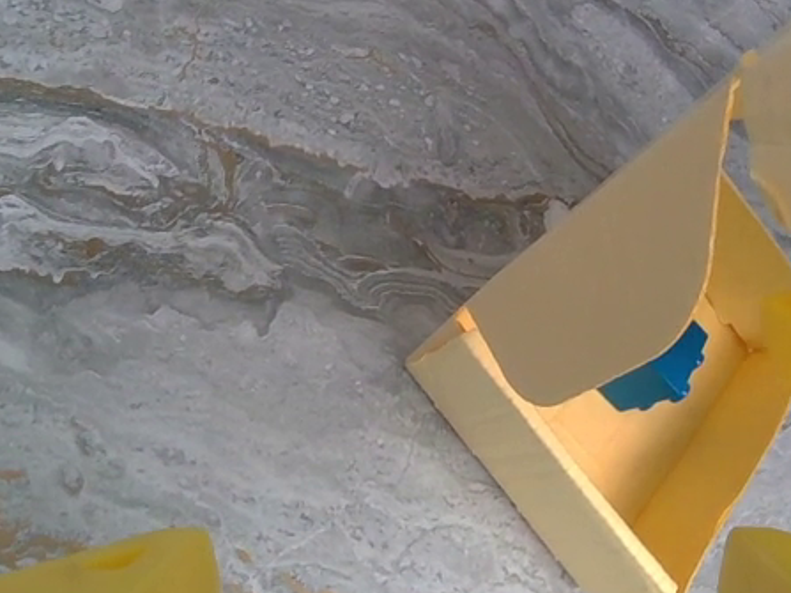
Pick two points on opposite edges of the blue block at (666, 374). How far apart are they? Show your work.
Physical size ~ 3.8 cm
Edges: (618, 410), (702, 349)
Apparent size = sqrt((702 - 618)**2 + (410 - 349)**2) = 104 px
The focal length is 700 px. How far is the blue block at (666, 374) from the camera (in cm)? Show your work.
Distance from the camera = focal length * physical size / apparent size = 700 * 3.8 / 104 = 25.6 cm
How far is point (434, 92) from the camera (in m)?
0.273
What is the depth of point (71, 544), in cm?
16.7
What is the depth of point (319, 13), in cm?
25.6
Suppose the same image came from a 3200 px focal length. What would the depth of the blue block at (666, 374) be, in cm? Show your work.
Distance from the camera = focal length * physical size / apparent size = 3200 * 3.8 / 104 = 116.9 cm
